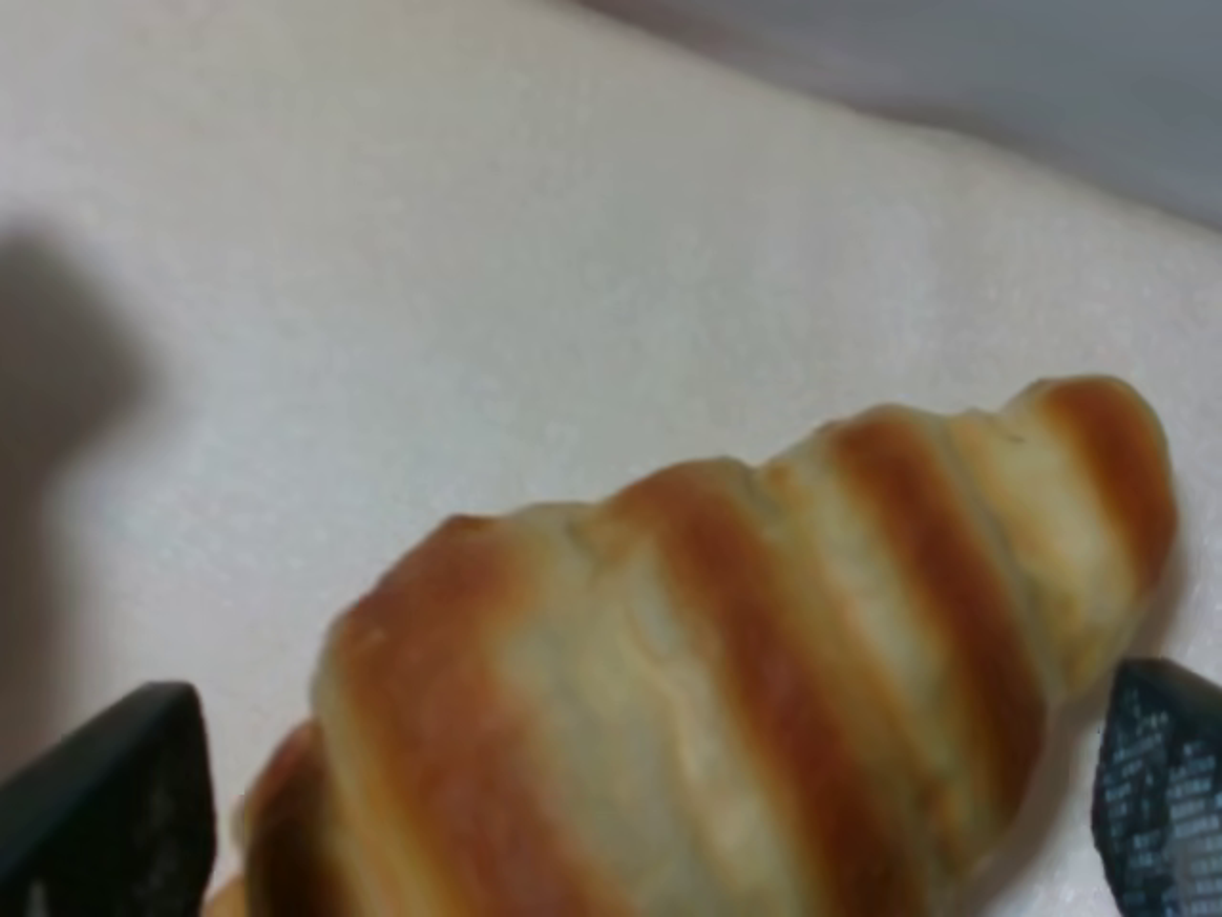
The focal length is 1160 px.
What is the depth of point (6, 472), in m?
0.179
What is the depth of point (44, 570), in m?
0.174
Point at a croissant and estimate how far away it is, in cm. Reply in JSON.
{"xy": [747, 669], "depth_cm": 11.8}
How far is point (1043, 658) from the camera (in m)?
0.130
